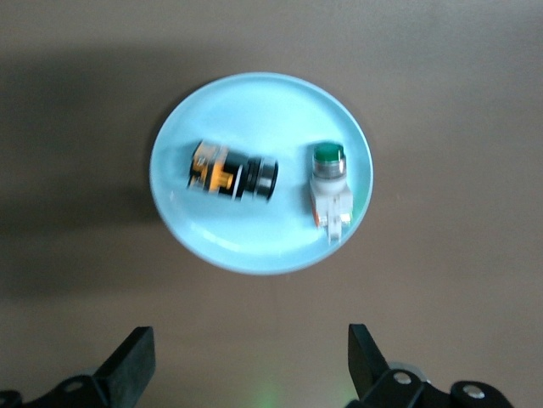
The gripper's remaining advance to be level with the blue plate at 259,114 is 105 mm.
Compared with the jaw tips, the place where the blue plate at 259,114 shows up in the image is higher.
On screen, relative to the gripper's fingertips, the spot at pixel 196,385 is lower.
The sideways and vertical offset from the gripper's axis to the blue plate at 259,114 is 2 mm to the left and 127 mm up.
